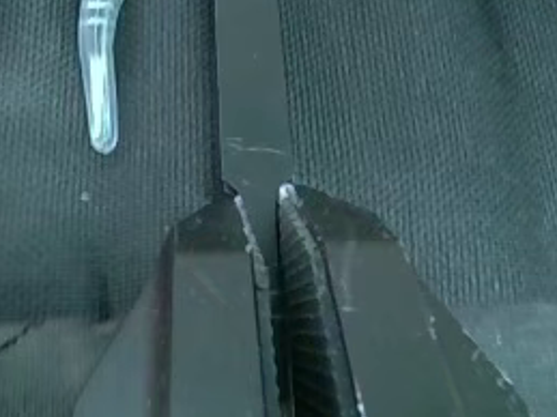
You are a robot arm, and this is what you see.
Has the slim black tweezer at [241, 9] got more than 5 centimetres of space between it and the camera?
Yep
the depth at point [205, 228] (cm)? No need to be exact. Spell it out.
Nine centimetres
Guess how far point [269, 364] is from the lens. Report lengths in cm. No need to be exact. Spell it out.
Seven centimetres
What is the distance between the camera and point [276, 46] (cm)? No need to be exact. Spell it out.
Thirteen centimetres
Checking: how far is the slim black tweezer at [241, 9] from point [194, 276] (cm)? No need to be exact. Spell it out.
Six centimetres
Quick one: depth of point [431, 183] (cm)? No need to be exact. Spell it out.
Twelve centimetres
What's the camera depth reading for point [396, 381] (cm)? No need to be exact. Spell it out.
Seven centimetres
